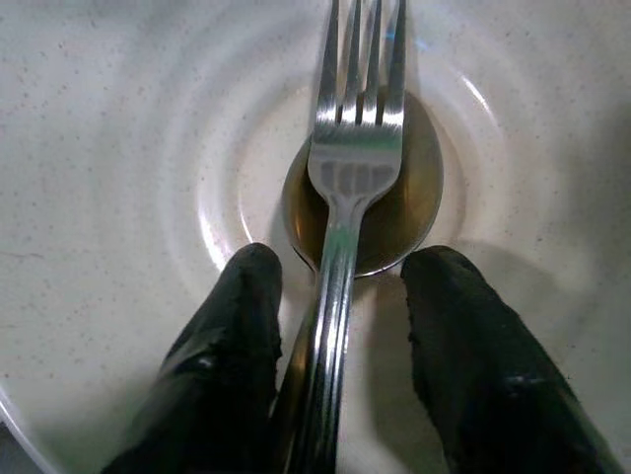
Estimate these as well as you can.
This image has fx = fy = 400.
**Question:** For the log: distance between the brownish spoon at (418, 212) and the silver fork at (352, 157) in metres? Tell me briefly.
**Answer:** Just about 0.03 m.

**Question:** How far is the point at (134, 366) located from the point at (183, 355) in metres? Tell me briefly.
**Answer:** Just about 0.06 m.

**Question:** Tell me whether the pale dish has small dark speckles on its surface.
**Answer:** Yes, the pale dish has small dark speckles.

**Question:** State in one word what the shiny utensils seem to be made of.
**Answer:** Metal

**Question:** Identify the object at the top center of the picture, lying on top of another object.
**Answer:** It is a fork.

